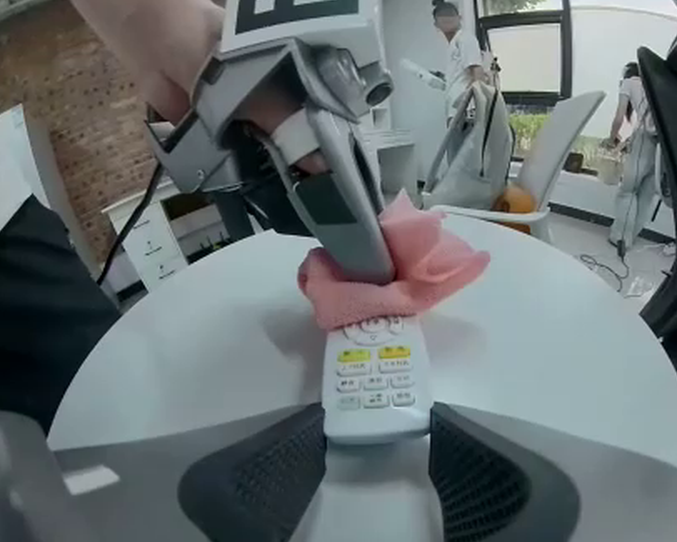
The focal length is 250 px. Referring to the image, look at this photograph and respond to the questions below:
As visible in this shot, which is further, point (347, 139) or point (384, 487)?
point (347, 139)

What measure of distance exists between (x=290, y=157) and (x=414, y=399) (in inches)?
4.82

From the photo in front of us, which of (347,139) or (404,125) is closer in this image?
(347,139)

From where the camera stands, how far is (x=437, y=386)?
12.7cm

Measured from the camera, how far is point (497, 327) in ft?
0.495

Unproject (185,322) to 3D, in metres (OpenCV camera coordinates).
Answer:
(-0.153, 0.049, 0.234)

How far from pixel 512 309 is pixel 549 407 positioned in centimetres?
8.4

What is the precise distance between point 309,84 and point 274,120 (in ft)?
0.082

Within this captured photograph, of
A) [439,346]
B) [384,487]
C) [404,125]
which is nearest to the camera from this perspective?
[384,487]

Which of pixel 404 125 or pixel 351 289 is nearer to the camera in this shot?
pixel 351 289

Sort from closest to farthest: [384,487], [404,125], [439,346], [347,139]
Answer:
[384,487]
[347,139]
[439,346]
[404,125]

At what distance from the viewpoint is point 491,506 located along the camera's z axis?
51 millimetres

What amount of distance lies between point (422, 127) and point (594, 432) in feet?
9.465

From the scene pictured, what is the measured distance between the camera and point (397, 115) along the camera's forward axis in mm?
2504

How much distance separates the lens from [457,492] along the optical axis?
6.9 centimetres

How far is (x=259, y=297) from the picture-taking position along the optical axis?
247mm

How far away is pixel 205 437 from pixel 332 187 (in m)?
0.106

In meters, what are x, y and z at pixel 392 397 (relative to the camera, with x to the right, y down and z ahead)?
(0.023, 0.057, 0.103)

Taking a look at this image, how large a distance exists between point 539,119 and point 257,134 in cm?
306.8

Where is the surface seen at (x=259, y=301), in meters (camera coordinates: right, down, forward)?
(-0.077, 0.029, 0.242)

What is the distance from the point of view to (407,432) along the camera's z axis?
93mm

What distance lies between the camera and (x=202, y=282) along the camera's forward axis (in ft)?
0.978

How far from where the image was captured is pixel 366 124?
2431 mm
